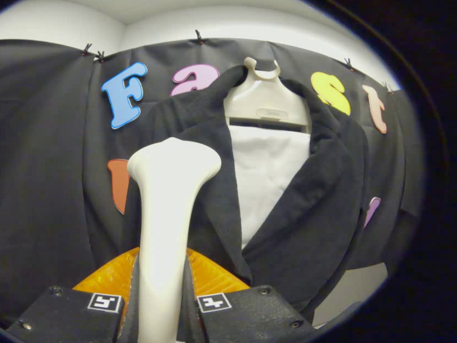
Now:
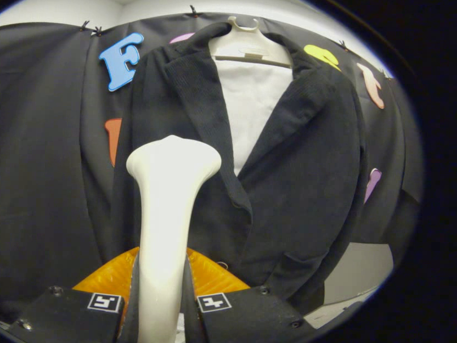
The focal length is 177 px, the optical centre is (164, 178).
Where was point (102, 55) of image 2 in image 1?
[104, 86]
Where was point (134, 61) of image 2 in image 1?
[137, 96]
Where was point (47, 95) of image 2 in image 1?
[49, 129]
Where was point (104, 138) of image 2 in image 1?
[107, 178]
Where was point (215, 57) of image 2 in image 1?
[229, 121]
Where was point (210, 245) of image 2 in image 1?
hidden
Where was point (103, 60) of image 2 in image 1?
[105, 92]
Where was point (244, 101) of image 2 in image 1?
[256, 179]
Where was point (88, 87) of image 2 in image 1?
[90, 122]
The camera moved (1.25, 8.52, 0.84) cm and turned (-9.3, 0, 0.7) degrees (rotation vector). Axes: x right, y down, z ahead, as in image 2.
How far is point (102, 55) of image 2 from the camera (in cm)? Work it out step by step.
Same point in image 1: (104, 86)
Lens distortion: too large to triangulate
Depth by eye ≈ 67.4 cm
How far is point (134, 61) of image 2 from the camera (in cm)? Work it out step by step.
Same point in image 1: (137, 96)
Lens distortion: too large to triangulate
Depth by eye ≈ 61.8 cm
